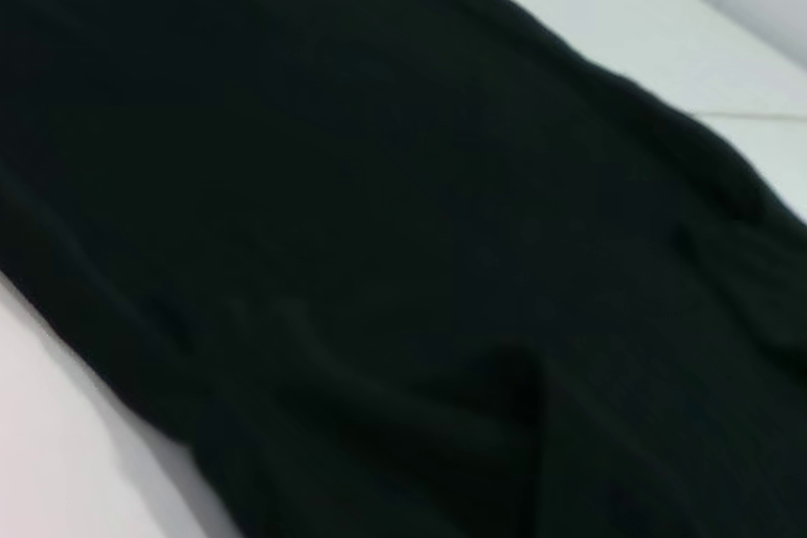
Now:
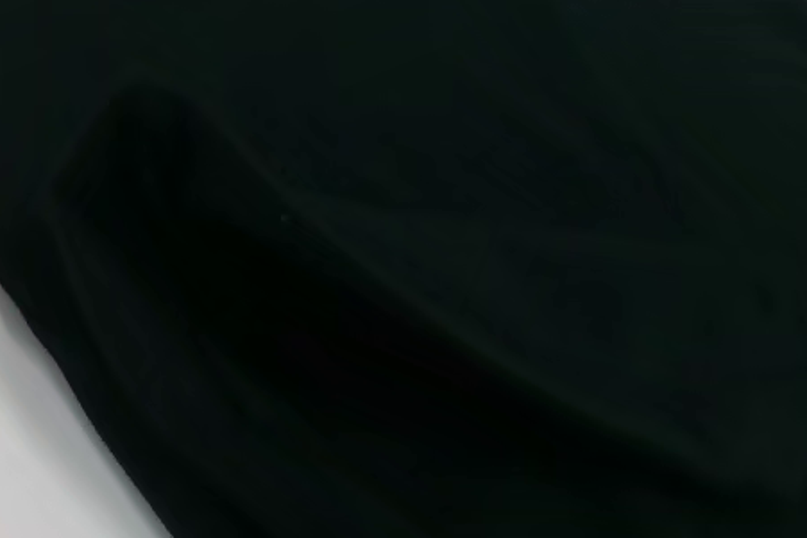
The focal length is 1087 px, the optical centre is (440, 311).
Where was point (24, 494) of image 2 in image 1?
out of view
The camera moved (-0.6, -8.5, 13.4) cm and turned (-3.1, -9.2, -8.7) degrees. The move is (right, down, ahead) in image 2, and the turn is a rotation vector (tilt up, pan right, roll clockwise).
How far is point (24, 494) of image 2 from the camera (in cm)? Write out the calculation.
In image 1: out of view, so can't triangulate
Depth: about 21.0 cm
